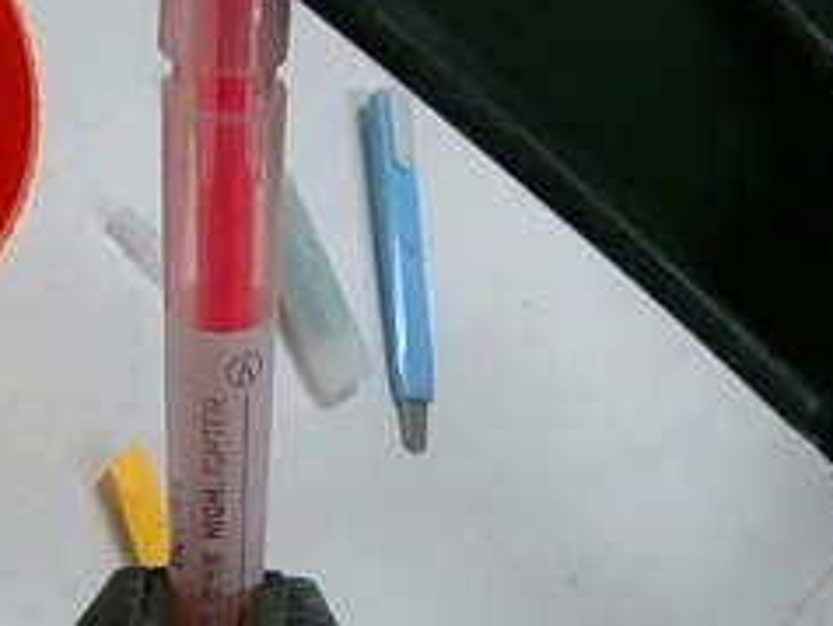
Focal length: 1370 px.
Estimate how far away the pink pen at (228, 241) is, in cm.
11.9
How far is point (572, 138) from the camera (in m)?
0.114
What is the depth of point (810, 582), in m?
0.642
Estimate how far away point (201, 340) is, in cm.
12.8
